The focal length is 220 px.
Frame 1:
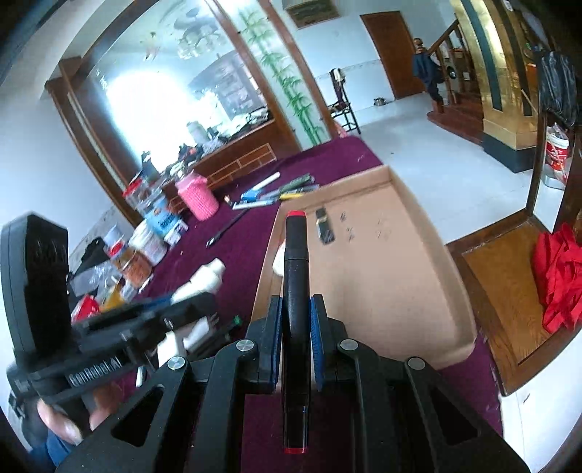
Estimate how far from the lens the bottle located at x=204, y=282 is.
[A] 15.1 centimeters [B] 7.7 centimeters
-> [A]
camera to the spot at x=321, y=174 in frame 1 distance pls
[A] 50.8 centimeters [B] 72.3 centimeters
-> [A]
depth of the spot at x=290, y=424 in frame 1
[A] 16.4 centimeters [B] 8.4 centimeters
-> [B]
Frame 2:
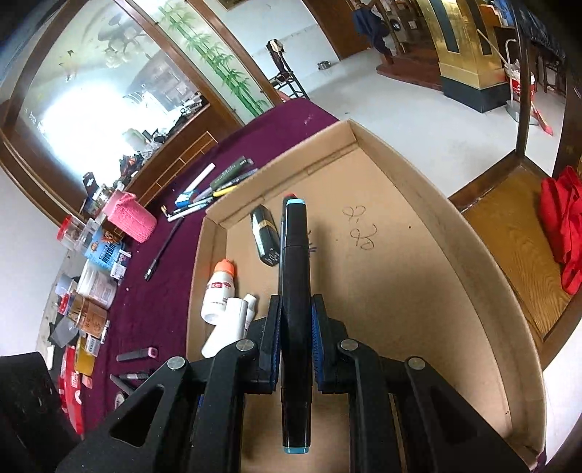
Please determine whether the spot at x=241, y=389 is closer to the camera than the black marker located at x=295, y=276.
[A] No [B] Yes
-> [B]
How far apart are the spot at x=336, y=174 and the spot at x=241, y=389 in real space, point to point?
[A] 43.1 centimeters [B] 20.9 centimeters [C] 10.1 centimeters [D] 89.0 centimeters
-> [B]
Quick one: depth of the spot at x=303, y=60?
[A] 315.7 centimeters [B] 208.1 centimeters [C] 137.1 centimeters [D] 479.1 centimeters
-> [A]
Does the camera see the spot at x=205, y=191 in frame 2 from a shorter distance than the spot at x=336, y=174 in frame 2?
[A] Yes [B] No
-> [B]
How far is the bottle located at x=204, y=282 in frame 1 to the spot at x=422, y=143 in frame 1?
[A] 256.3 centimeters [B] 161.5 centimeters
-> [A]
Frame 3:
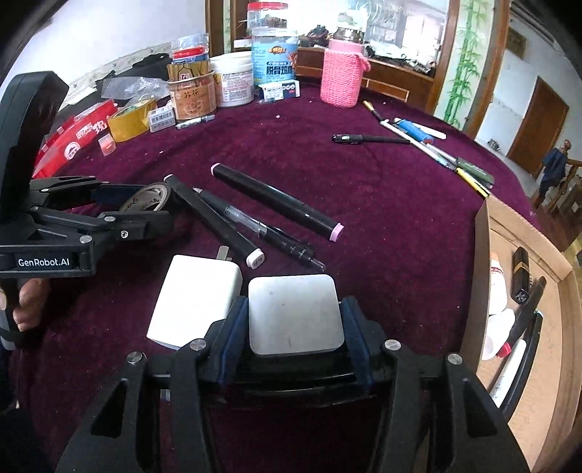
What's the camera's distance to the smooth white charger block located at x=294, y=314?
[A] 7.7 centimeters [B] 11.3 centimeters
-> [B]
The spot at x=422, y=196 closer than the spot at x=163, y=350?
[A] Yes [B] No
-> [B]
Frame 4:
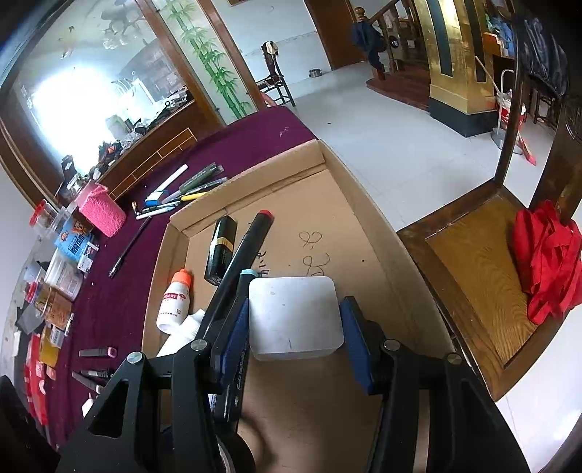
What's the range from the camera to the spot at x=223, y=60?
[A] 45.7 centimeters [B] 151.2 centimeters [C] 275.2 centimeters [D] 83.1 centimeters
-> [D]
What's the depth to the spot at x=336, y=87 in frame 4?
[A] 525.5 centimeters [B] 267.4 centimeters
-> [B]
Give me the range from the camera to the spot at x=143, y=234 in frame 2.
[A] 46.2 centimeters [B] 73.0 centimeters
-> [A]
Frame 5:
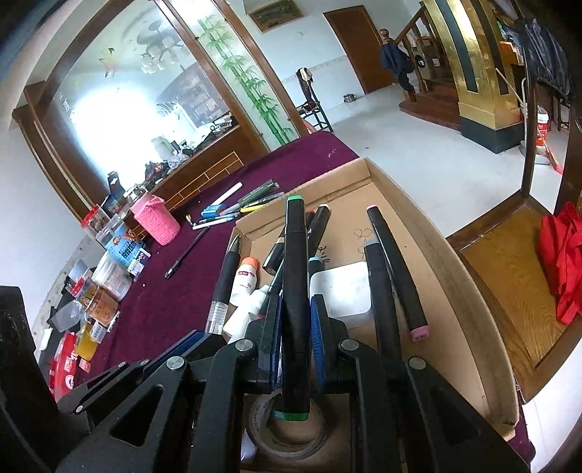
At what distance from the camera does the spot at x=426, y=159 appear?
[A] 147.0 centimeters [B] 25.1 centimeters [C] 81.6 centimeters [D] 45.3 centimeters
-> [A]
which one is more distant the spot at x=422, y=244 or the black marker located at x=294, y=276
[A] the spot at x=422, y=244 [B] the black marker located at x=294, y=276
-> [A]
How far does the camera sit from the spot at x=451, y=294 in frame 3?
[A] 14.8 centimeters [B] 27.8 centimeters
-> [A]
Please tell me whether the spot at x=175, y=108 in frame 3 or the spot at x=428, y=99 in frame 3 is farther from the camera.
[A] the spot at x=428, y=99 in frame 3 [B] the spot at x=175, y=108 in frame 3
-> [A]
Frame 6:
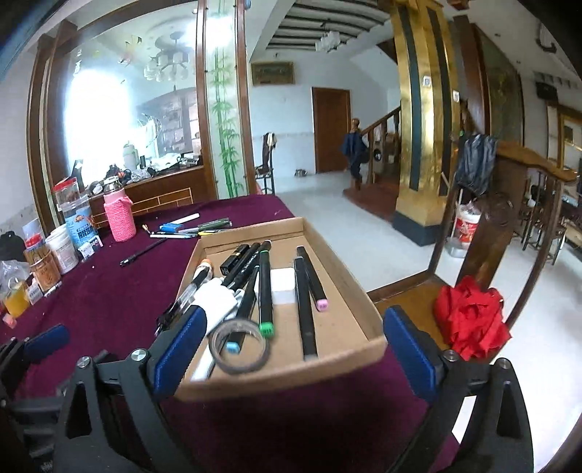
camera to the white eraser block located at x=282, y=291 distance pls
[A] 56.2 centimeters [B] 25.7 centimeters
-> [B]
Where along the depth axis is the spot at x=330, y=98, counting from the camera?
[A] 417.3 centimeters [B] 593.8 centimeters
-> [A]
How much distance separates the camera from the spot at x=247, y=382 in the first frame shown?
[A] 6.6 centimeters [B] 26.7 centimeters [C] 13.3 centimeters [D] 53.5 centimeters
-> [A]
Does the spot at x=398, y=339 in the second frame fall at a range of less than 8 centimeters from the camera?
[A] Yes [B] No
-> [B]
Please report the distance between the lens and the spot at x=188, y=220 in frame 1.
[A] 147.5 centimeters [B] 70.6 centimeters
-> [B]
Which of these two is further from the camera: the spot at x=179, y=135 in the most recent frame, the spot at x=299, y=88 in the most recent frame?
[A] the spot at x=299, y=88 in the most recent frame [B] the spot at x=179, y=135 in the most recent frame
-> [A]
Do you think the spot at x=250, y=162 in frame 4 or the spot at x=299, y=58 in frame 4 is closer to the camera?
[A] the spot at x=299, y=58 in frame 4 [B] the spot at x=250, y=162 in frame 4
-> [B]
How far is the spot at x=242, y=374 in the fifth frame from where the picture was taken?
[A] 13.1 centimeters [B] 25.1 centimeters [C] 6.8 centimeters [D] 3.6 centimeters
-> [C]
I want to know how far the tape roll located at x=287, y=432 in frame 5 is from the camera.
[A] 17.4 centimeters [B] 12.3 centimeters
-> [B]
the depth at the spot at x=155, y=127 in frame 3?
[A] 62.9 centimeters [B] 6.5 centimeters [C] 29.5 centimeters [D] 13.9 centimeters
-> [C]
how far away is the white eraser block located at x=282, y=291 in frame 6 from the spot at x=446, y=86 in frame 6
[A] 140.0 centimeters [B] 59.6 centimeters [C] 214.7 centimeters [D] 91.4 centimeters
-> [C]
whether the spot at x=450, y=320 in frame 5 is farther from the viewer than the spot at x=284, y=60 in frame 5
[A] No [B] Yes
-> [A]
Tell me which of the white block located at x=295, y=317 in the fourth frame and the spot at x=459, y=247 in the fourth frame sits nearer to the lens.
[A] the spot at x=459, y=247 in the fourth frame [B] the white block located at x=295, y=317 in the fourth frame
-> [B]
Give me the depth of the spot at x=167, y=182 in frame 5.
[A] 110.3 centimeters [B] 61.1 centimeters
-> [A]
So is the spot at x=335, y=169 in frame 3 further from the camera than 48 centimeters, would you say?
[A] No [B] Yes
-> [A]
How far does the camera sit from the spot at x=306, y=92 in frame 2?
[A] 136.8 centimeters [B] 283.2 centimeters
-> [B]
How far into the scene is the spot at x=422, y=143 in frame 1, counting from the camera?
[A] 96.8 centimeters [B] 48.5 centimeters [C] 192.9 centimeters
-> [C]
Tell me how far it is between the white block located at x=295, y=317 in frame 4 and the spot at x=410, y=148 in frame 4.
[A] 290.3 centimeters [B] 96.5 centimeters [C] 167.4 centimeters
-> [C]
